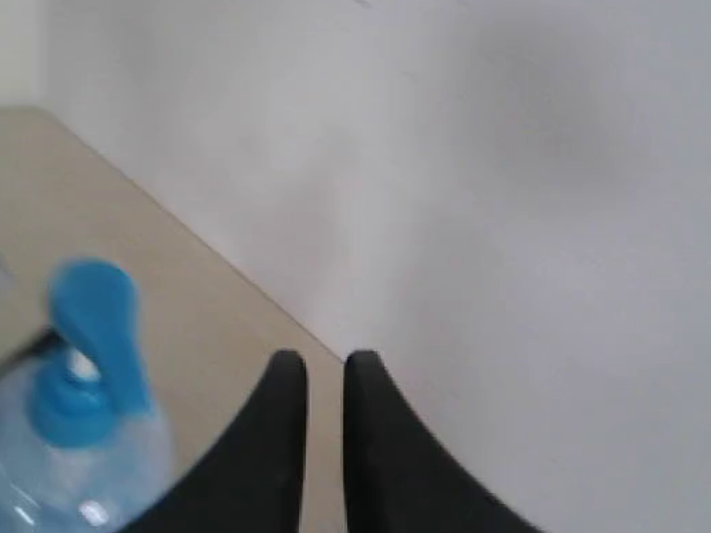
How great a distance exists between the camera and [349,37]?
0.55 meters

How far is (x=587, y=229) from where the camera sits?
0.47 metres

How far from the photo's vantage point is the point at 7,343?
58.3 centimetres

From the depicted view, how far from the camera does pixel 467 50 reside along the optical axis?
18.99 inches

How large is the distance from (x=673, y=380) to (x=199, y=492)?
0.45 meters

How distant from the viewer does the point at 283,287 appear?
0.71 metres

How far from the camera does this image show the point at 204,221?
0.76m

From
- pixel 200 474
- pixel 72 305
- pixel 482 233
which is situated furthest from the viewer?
pixel 482 233

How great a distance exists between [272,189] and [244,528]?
61.6 cm

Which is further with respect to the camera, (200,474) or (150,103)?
(150,103)

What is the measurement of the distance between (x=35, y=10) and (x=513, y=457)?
81.1cm

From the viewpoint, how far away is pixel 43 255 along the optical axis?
70.2cm

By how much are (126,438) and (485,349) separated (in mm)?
317

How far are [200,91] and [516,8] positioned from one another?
363mm

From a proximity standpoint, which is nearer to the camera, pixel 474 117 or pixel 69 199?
pixel 474 117

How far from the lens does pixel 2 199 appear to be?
773 millimetres

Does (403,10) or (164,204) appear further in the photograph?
(164,204)

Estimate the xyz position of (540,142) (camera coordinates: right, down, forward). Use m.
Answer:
(0.128, -0.086, 0.471)

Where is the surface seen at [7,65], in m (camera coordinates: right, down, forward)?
(-0.478, -0.276, 0.912)

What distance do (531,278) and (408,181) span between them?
126 millimetres

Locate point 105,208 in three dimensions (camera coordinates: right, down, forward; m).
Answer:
(-0.303, -0.070, 0.815)

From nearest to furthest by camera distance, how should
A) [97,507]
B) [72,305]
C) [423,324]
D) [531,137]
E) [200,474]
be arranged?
[200,474]
[72,305]
[97,507]
[531,137]
[423,324]

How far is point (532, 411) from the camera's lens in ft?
1.79
